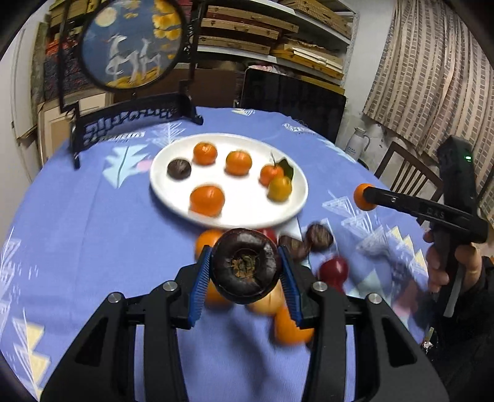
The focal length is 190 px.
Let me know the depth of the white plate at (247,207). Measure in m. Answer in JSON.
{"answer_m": 0.281}
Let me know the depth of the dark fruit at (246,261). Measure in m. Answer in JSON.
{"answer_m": 0.105}
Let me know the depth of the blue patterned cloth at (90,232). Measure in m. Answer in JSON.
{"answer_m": 0.191}
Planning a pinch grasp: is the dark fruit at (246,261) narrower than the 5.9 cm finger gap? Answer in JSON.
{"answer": true}
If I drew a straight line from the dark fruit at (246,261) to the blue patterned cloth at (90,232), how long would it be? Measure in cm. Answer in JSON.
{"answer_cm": 22.6}
